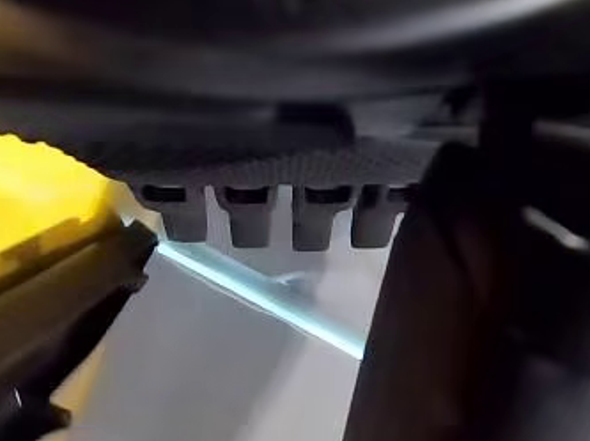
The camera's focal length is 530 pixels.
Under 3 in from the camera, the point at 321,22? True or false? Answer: true
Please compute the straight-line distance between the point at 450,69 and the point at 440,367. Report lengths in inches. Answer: Around 1.1 in.
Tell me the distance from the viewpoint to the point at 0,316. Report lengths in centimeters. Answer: The camera is 24.0 cm from the point at 0,316.
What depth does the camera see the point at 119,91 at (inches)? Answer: 2.1 in.
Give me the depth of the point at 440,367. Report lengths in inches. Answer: Roughly 2.1 in from the viewpoint.
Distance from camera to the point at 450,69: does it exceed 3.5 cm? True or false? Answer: true
